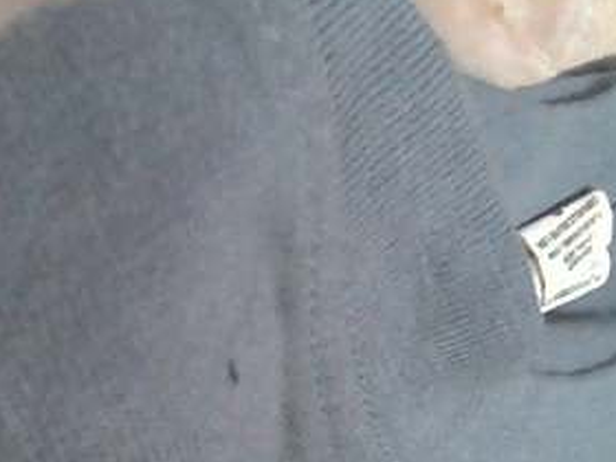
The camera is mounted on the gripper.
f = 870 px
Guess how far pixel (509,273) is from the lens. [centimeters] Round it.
10 cm
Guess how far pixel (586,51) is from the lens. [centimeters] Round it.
44 cm
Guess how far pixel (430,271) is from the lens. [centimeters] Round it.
9 cm
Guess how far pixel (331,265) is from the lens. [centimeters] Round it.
8 cm
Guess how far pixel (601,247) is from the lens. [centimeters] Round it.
16 cm
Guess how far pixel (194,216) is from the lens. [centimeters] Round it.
6 cm
